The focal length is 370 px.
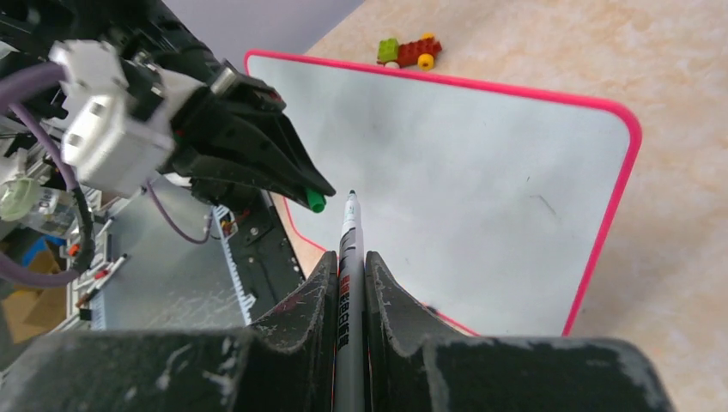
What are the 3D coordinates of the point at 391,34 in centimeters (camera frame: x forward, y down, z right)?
(72.6, -34.2, 5.2)

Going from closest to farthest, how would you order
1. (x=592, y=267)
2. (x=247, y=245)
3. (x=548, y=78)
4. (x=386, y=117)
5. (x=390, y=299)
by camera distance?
(x=390, y=299) → (x=592, y=267) → (x=386, y=117) → (x=548, y=78) → (x=247, y=245)

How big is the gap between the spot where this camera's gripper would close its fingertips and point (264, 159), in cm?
13.8

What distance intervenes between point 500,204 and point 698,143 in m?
0.311

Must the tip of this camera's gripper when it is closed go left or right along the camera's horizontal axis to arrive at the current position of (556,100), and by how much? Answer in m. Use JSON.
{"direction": "right", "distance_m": 0.130}

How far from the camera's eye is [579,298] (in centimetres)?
31.2

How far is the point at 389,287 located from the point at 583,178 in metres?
0.217

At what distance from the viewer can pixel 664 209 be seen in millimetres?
423

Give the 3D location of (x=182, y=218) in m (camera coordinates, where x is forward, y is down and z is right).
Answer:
(0.805, 0.021, -0.397)

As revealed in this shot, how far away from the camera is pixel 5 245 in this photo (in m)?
2.576

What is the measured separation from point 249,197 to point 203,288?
0.191 metres

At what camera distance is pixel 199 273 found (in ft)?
2.357

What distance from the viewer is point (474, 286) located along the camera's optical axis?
15.50 inches

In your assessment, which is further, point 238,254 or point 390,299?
point 238,254

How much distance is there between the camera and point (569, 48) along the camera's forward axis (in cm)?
54.8

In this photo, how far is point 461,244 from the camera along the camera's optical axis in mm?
372

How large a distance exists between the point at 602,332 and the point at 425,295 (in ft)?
0.653

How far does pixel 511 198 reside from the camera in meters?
0.304

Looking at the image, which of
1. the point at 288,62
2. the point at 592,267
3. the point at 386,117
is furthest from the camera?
the point at 288,62

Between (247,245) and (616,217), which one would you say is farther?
(247,245)

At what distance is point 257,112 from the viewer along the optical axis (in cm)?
25.5

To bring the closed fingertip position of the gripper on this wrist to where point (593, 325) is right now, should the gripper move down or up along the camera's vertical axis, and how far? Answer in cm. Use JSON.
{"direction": "down", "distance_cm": 11.1}

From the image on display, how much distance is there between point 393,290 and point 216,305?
0.650 meters

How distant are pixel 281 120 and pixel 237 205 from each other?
448 mm

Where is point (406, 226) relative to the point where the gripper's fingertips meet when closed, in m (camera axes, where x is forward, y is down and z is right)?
(0.267, -0.001, 0.051)

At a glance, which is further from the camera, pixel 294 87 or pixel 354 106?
pixel 294 87

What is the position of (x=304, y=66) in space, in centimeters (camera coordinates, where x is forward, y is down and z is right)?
(38.6, -14.8, -6.3)
